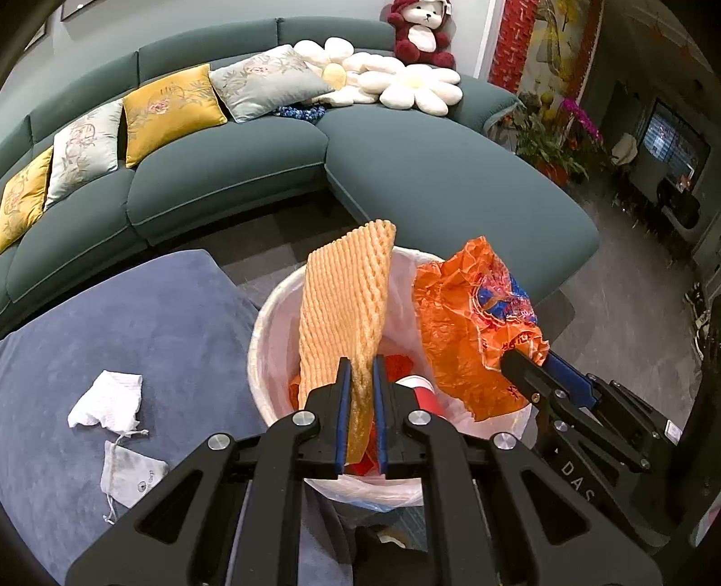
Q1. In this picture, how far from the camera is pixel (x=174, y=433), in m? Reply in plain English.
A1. Roughly 0.223 meters from the viewpoint.

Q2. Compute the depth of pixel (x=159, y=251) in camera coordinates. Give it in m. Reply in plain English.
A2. 0.837 meters or so.

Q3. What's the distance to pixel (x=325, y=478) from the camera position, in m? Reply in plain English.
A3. Looks like 0.067 meters.

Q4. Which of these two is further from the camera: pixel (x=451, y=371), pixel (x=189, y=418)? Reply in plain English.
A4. I think pixel (x=189, y=418).

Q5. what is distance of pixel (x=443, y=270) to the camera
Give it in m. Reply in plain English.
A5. I'd estimate 0.181 meters.

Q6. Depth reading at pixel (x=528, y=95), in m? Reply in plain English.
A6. 1.335 meters from the camera.

